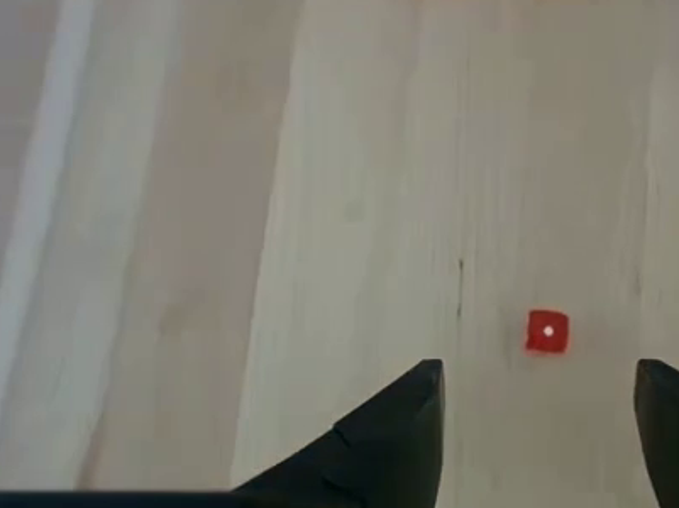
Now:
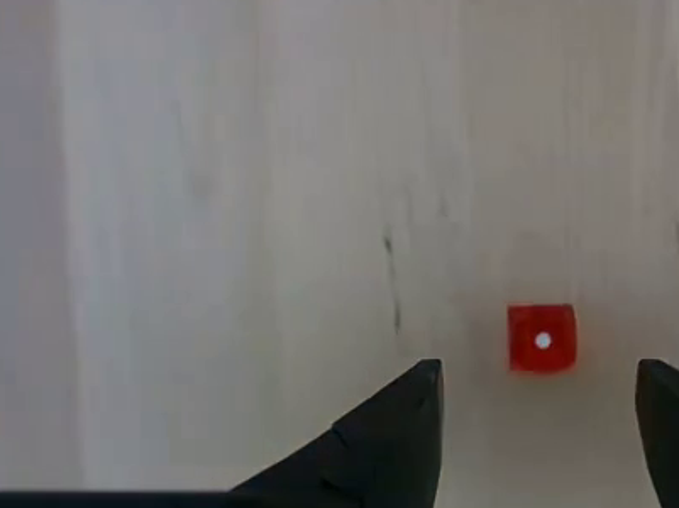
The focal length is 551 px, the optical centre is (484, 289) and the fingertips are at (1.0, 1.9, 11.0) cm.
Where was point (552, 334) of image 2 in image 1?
[553, 328]
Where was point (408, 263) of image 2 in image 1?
[472, 276]
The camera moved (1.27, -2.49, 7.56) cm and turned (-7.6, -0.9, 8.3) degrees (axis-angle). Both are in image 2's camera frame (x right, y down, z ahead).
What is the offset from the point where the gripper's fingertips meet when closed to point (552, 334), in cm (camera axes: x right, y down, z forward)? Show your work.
Same point in image 1: (553, 328)
Lens distortion: small
Corrected for the turn = (553, 328) rotated by (7.6, 0.9, -8.3) degrees = (561, 244)
Parallax in y = 244 - 334 = -90 px
Pixels from centre = 244 - 289 = -45 px
Depth = (focal length * move down - pixels from centre * move ahead) / parallax = (551 * (-2.49) - (-45) * 7.56) / (-90) = (-1371.99 - (-340.2)) / (-90) = -1031.79 / (-90) = 11.5 cm
Right of the camera = (x - centre x) * depth / focal length = (552 - 484) * 11.5 / 551 = 1.4 cm
Down from the camera = (y - centre y) * depth / focal length = (334 - 289) * 11.5 / 551 = 0.9 cm
Offset = (right, down, depth) - fingertips = (1.4, 0.9, 11.5) - (1.0, 1.9, 11.0) = (0.4, -1.0, 0.5) cm
Would closing now pinch that exact spot? maybe
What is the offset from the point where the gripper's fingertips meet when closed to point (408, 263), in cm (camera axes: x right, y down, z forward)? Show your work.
Same point in image 1: (472, 276)
Lens distortion: small
Corrected for the turn = (472, 276) rotated by (7.6, 0.9, -8.3) degrees = (473, 204)
Parallax in x = 473 - 408 = 65 px
Pixels from centre = 473 - 484 = -11 px
Depth = (focal length * move right - pixels from centre * move ahead) / parallax = (551 * 1.27 - (-11) * 7.56) / 65 = (699.77 - (-83.16)) / 65 = 782.93 / 65 = 12.0 cm
Right of the camera = (x - centre x) * depth / focal length = (408 - 484) * 12.0 / 551 = -1.7 cm
Down from the camera = (y - centre y) * depth / focal length = (263 - 289) * 12.0 / 551 = -0.6 cm
Offset = (right, down, depth) - fingertips = (-1.7, -0.6, 12.0) - (1.0, 1.9, 11.0) = (-2.7, -2.5, 1.0) cm
Would closing now pinch that exact spot? no
